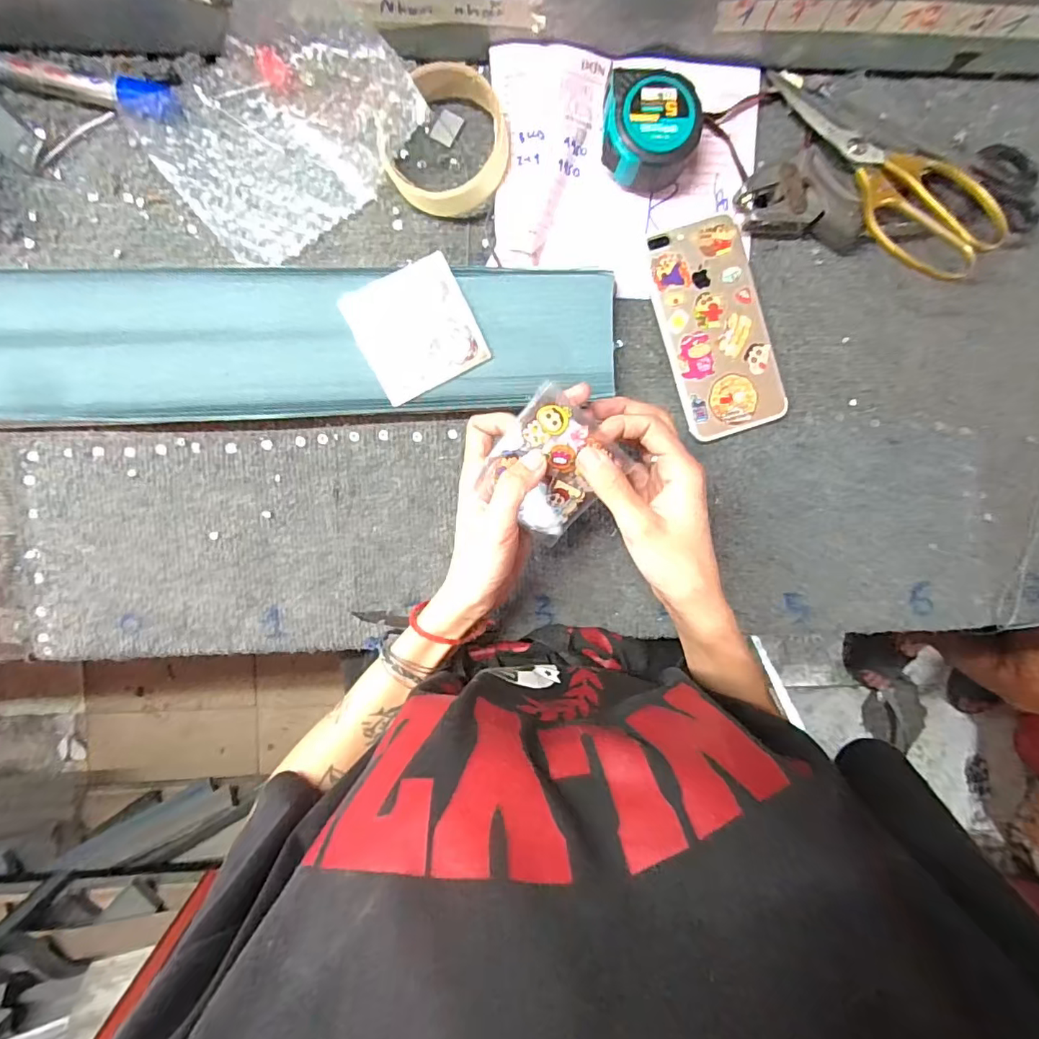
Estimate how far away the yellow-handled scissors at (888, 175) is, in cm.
37.4
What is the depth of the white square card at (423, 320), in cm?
35.7
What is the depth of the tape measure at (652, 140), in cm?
36.2
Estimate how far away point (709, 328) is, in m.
0.387
